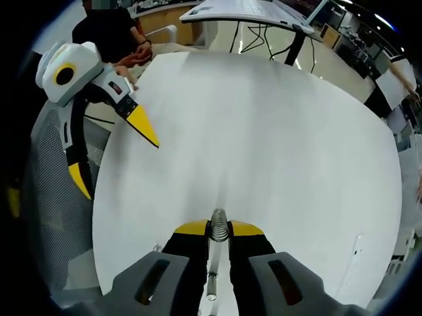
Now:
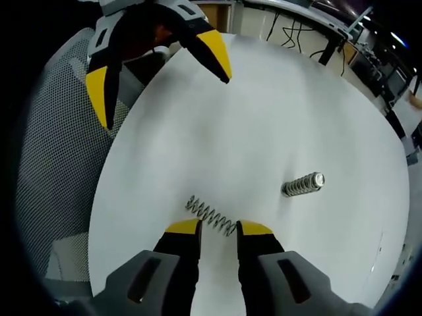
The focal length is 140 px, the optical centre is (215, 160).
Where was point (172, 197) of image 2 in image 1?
[138, 223]
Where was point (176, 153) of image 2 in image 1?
[136, 193]
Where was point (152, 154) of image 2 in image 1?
[122, 194]
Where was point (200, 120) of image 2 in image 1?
[148, 166]
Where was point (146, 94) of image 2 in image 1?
[112, 144]
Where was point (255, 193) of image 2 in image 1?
[189, 220]
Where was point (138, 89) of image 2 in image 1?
[104, 136]
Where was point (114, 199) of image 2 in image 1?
[105, 225]
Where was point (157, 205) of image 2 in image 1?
[131, 228]
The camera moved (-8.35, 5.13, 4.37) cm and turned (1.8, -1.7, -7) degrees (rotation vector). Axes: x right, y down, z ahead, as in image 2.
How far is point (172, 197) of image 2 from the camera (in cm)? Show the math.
Same point in image 1: (138, 223)
Lens distortion: too large to triangulate
Depth ≈ 13.7 cm
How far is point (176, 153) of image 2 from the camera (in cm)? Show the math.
Same point in image 1: (136, 193)
Lens distortion: too large to triangulate
Depth ≈ 15.2 cm
